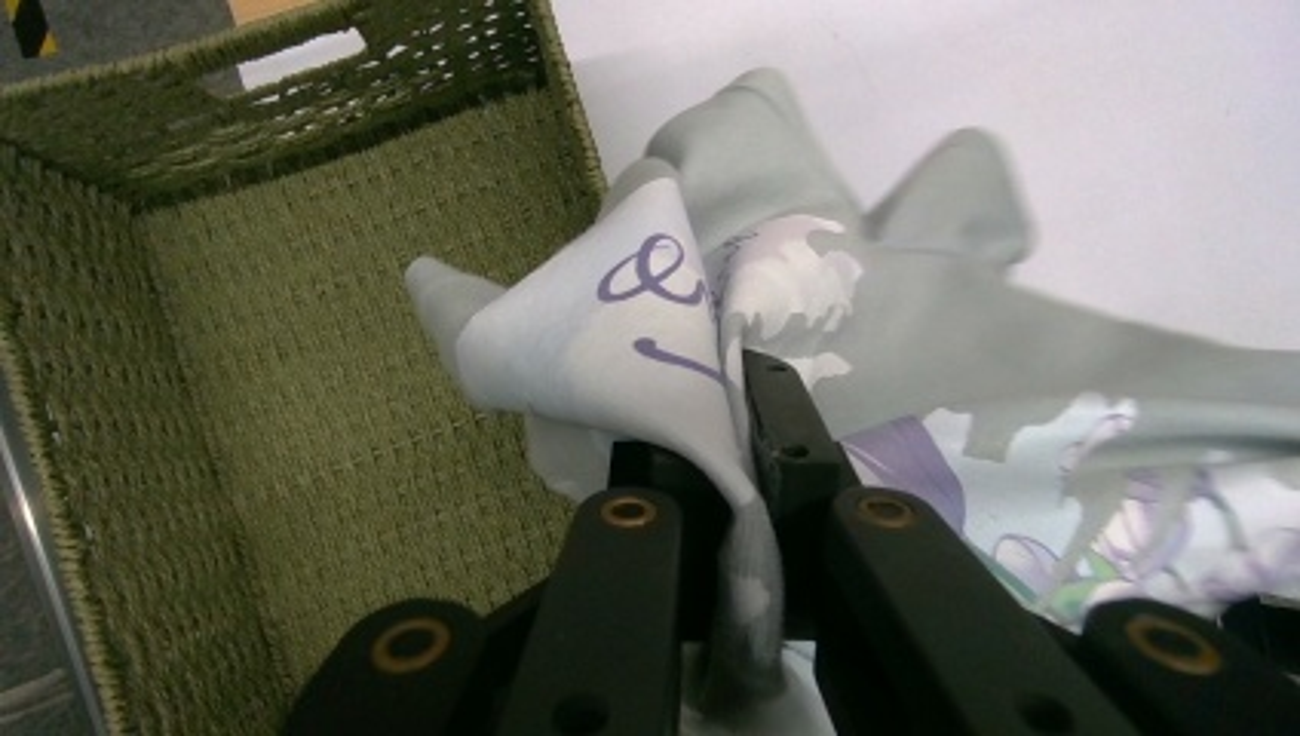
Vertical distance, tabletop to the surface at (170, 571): 6.9 cm
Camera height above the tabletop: 39.7 cm
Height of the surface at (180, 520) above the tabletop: 5.2 cm
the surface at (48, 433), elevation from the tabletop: 11.1 cm
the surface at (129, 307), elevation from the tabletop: 3.7 cm
